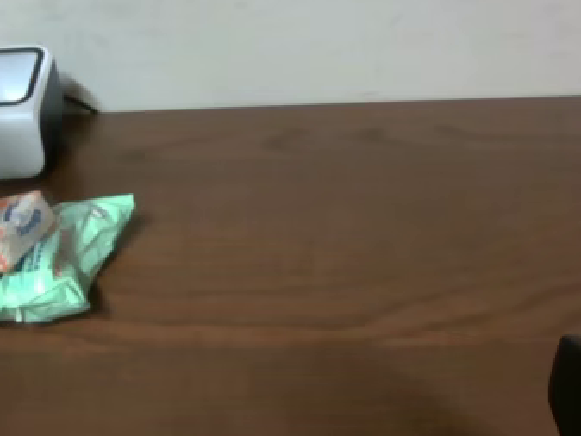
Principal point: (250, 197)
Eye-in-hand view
Can you work out the 3D position of the green packet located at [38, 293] relative to the camera? Please use x forward, y right, z up and give the numbers in cm. -> (32.5, -12.3, -5.6)
